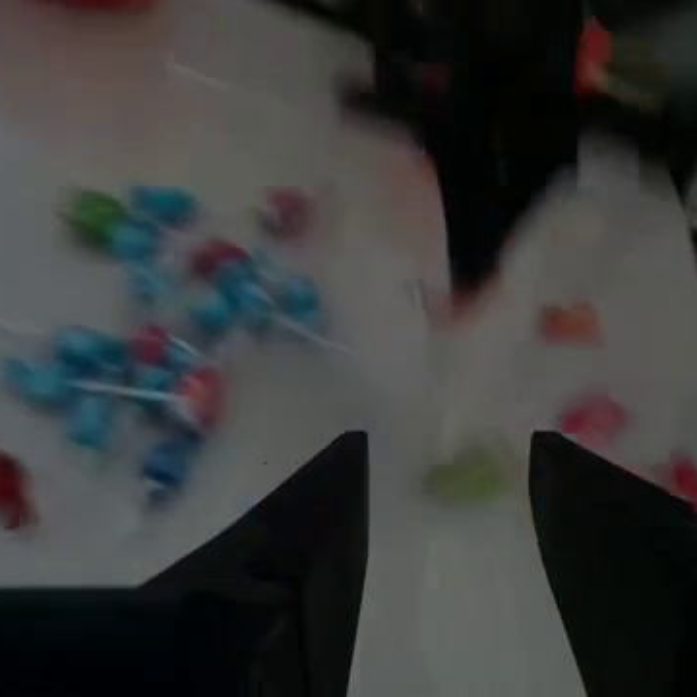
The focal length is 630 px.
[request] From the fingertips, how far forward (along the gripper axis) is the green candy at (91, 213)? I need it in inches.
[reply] That'd be 10.2 in.
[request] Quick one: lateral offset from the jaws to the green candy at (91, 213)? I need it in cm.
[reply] My estimate is 18.2 cm left.
